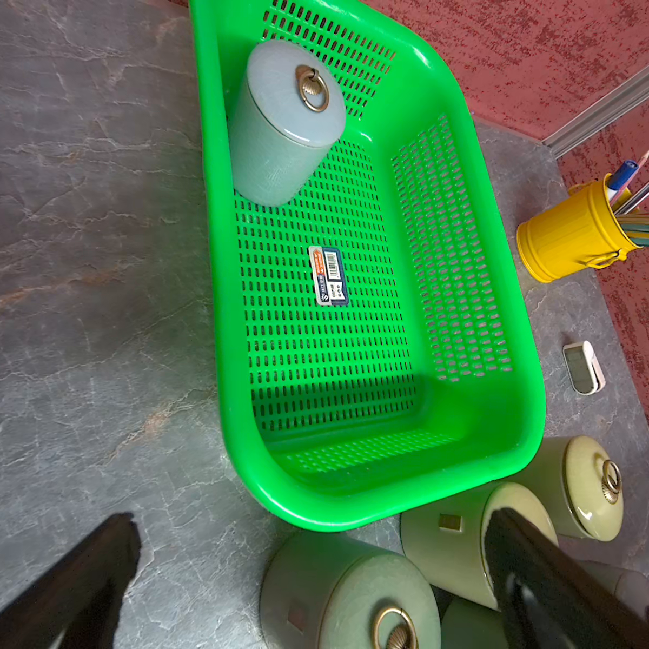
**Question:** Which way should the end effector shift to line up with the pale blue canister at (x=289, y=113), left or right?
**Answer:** Left.

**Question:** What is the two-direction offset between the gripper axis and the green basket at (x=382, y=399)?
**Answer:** Right 6.6 centimetres, down 12.2 centimetres.

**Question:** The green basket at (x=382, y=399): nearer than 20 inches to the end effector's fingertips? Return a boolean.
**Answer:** True

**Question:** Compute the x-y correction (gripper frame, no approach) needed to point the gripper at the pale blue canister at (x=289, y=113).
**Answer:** Left 1.5 centimetres, up 9.5 centimetres.

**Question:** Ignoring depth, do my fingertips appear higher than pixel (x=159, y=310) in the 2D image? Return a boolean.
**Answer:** False.

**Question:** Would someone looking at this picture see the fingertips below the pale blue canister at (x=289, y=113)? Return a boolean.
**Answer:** True.

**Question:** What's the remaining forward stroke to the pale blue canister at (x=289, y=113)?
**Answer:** 21.9 centimetres.

